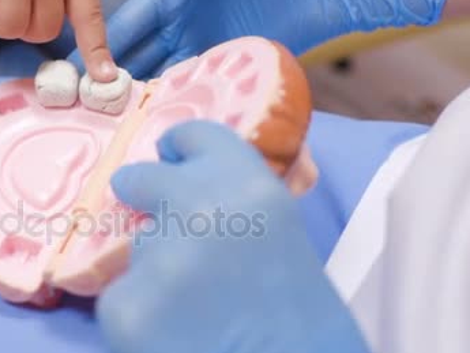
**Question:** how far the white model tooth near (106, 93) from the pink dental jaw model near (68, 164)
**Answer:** About 3.5 centimeters

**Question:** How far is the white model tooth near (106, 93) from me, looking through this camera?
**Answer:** About 46.4 centimeters

